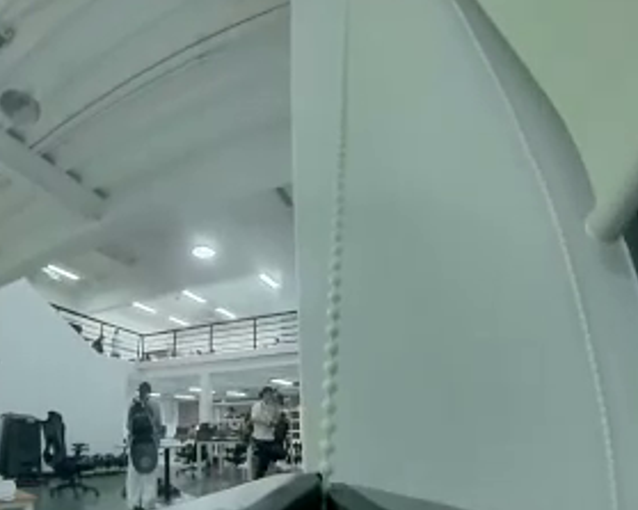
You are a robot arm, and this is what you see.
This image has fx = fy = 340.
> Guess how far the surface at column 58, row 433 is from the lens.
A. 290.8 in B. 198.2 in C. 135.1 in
C
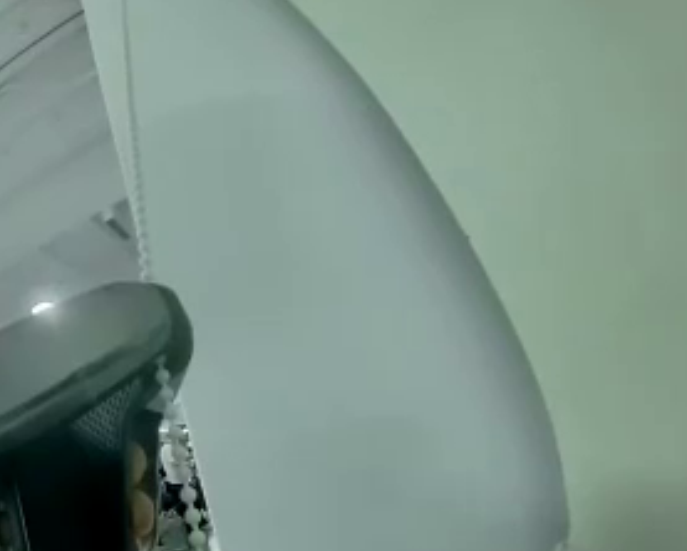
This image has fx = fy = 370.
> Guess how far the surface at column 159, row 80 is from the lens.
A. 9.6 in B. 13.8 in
B
